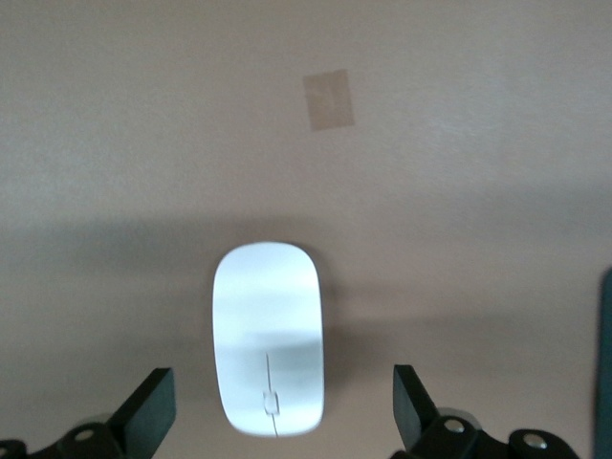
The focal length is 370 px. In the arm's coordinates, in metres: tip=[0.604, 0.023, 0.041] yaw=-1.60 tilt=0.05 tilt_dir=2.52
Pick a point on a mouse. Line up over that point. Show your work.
Mouse: at (266, 335)
Where the gripper would land: (291, 341)
Error right in the picture ≈ -0.013 m
Error up in the picture ≈ 0.004 m
Picture right, in the arm's axes = (cos(yaw), sin(yaw)) = (cos(-1.60), sin(-1.60)) = (-0.029, -1.000)
Picture up, in the arm's axes = (-sin(yaw), cos(yaw)) = (1.000, -0.029)
Move = error right × picture right + error up × picture up = -0.013 × (-0.029, -1.000) + 0.004 × (1.000, -0.029) = (0.004, 0.013) m
New position = tip + move = (0.604, 0.023) + (0.004, 0.013) = (0.608, 0.036) m
Distance to move = √(0.004² + 0.013²) = 0.014 m
Lined up before the move (within 0.02 m)? 0.014 < 0.02, so yes
